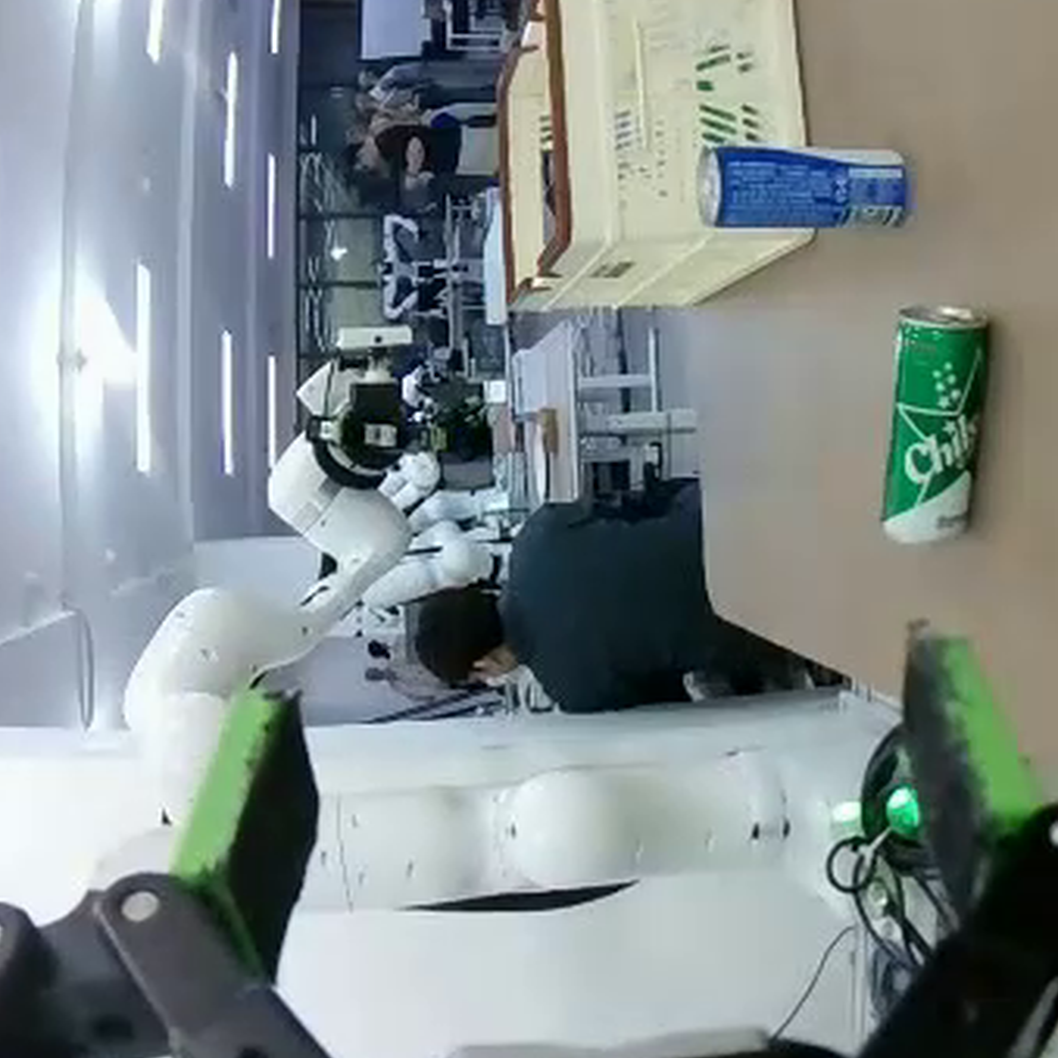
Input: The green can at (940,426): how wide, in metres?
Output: 0.053 m
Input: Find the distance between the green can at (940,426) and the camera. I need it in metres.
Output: 0.618 m
